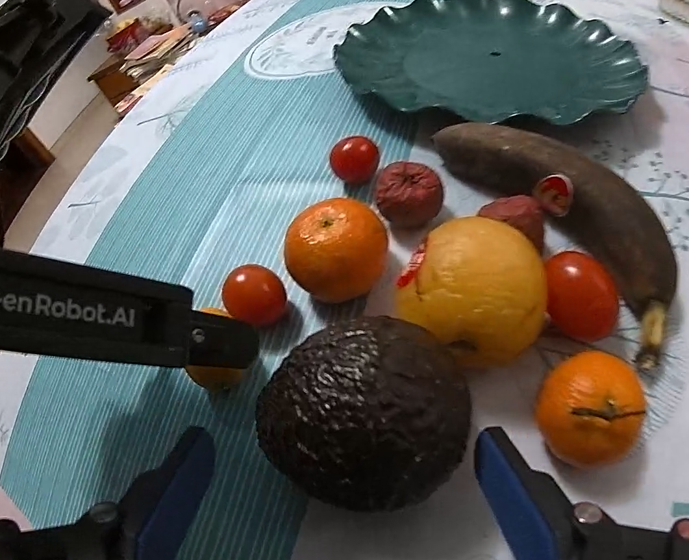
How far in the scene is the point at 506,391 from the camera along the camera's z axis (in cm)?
13.9

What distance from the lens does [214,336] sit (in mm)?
135

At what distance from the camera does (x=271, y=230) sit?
21.9cm

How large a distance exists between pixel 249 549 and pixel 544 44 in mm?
398

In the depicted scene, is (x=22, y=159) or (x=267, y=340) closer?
(x=267, y=340)

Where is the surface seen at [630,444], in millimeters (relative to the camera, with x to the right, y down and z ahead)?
(92, 49, 94)

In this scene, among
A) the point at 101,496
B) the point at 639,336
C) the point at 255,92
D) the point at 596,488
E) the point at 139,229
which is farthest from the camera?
the point at 255,92

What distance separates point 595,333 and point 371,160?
0.454 ft

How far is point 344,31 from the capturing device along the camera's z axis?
14.38 inches

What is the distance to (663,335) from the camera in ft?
0.422

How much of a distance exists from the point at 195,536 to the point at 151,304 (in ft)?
0.386

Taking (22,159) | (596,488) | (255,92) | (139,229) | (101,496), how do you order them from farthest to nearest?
1. (22,159)
2. (255,92)
3. (139,229)
4. (101,496)
5. (596,488)

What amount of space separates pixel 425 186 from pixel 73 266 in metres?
0.146

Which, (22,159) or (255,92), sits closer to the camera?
(255,92)

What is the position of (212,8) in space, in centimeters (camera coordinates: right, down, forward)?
(-78.7, -168.3, 191.4)

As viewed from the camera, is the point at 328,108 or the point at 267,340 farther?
the point at 328,108

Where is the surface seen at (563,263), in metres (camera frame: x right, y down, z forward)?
(0.081, -0.008, 0.133)

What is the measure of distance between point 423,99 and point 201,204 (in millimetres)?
160

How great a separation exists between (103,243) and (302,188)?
0.547 ft

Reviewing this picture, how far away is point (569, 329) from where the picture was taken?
131mm

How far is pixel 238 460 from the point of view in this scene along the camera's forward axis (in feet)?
0.495

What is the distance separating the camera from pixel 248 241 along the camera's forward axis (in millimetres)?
219

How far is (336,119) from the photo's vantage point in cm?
26.5
